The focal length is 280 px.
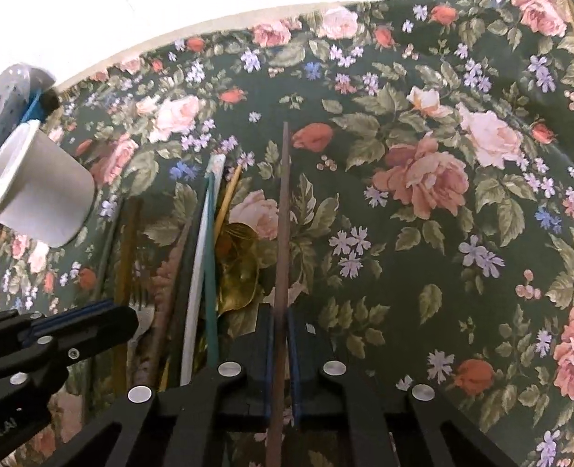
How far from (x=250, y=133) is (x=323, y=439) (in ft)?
0.648

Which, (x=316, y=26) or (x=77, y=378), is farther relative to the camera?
(x=316, y=26)

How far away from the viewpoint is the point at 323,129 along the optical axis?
186 millimetres

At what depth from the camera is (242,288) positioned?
0.491 feet

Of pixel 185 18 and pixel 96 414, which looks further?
pixel 185 18

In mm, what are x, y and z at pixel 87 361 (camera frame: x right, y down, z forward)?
(-146, 93, 156)

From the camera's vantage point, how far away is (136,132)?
0.235 meters

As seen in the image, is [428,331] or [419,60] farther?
[419,60]

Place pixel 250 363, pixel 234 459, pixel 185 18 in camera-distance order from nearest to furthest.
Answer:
pixel 250 363 < pixel 234 459 < pixel 185 18

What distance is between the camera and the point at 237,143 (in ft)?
0.649

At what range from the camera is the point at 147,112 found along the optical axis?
0.244 metres

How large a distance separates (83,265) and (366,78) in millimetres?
275

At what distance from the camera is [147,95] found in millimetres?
259

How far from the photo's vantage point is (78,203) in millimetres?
197

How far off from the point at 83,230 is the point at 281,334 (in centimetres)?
20.5

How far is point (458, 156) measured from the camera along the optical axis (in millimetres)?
158

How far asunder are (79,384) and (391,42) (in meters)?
0.381

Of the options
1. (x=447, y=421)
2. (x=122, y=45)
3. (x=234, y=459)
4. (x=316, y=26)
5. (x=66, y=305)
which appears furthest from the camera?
(x=122, y=45)

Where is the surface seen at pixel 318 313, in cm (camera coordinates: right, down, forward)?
(1.6, 4.0, 13.7)

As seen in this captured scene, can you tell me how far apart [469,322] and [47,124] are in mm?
565

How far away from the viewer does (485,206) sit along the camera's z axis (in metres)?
0.139

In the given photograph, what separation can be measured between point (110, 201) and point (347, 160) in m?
0.191

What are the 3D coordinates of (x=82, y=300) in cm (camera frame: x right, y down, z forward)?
(-15.9, 5.1, 17.6)
